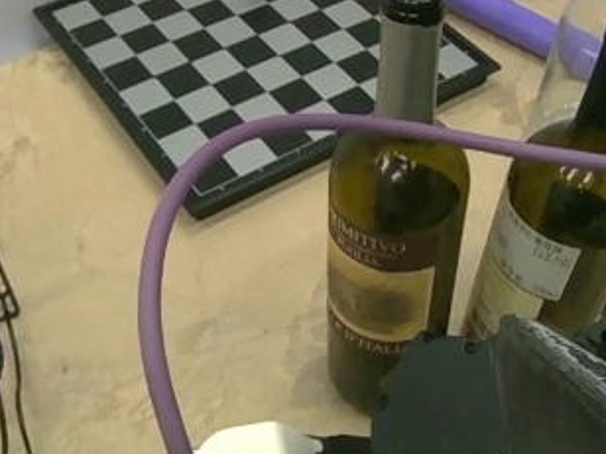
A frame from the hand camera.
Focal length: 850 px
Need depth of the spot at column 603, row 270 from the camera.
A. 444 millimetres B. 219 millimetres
A. 444 millimetres
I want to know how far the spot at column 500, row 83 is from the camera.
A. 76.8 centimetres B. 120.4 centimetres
A. 76.8 centimetres
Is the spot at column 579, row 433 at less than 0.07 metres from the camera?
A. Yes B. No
B. No
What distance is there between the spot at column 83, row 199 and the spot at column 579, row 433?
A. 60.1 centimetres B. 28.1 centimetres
A. 60.1 centimetres
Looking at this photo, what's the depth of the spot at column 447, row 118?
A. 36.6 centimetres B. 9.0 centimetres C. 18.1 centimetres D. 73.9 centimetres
D. 73.9 centimetres
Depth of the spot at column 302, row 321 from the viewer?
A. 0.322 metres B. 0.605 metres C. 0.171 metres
B. 0.605 metres
